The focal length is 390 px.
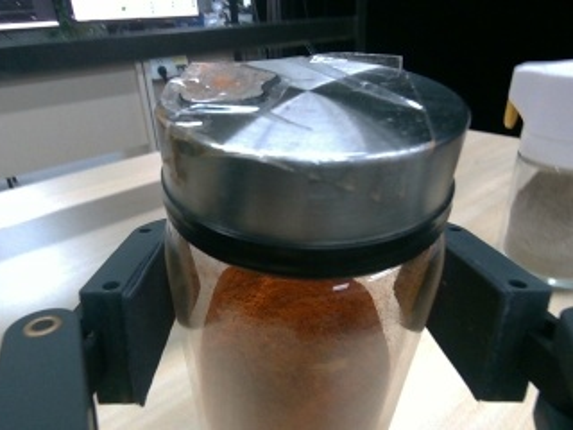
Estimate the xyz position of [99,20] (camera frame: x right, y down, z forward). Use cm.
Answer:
(-83.4, -86.6, 166.6)

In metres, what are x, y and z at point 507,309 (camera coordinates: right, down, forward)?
(0.040, 0.017, 0.072)

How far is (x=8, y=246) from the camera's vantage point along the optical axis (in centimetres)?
24.6

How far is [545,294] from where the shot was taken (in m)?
0.07

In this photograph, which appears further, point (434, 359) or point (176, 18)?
point (176, 18)

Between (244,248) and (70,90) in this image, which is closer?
(244,248)

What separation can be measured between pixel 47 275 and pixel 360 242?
217 millimetres

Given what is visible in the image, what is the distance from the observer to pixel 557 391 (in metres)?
0.07

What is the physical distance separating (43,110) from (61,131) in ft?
0.29

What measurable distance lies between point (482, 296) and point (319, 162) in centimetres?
4.6

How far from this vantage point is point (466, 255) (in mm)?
83

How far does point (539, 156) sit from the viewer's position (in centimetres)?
19.4

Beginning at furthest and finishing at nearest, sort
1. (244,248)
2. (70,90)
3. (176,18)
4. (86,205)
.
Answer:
(176,18), (70,90), (86,205), (244,248)

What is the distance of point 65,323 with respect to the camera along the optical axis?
64 millimetres

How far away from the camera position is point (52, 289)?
0.20 meters

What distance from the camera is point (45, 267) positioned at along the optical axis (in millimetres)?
222

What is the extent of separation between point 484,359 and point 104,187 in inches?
13.31

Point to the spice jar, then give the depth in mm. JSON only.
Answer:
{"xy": [307, 269], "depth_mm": 62}
